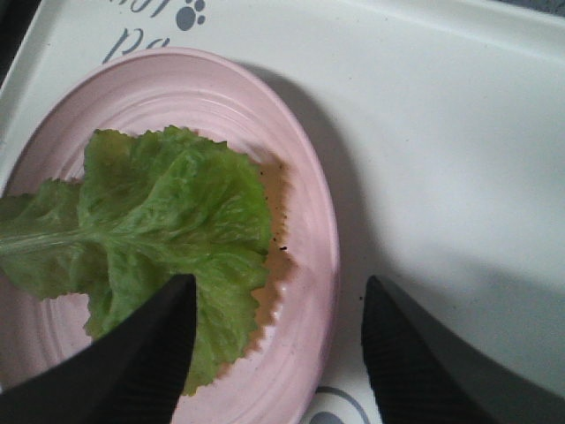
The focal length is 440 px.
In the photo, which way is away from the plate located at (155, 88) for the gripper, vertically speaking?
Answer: Down
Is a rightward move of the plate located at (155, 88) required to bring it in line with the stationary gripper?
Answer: Yes
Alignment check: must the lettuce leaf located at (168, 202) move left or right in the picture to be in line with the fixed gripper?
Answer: Right
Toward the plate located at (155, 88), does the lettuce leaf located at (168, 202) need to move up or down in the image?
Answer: Up
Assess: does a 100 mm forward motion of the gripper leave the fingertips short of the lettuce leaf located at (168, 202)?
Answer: No
